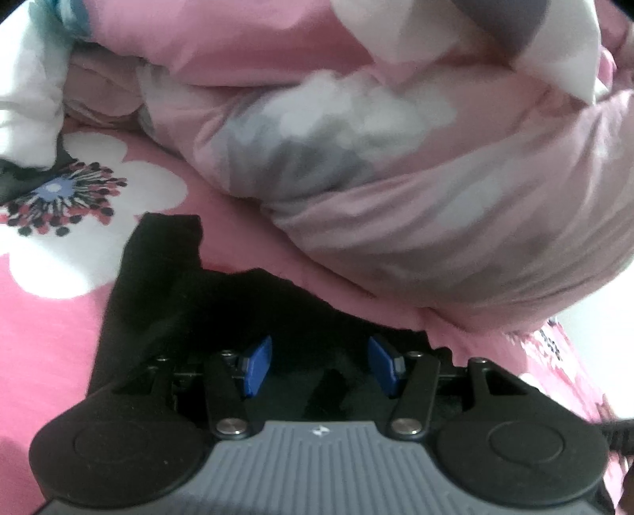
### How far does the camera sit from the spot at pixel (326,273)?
About 26.4 cm

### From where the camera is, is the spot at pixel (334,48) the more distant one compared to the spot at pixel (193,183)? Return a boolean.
False

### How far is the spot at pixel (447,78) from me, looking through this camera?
About 12.8 cm

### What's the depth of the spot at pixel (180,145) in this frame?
About 25.6 cm

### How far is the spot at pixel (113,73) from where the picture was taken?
About 22.9 cm

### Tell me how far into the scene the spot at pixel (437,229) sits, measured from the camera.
About 16.5 cm

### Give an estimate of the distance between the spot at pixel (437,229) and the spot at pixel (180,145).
About 25.2 cm

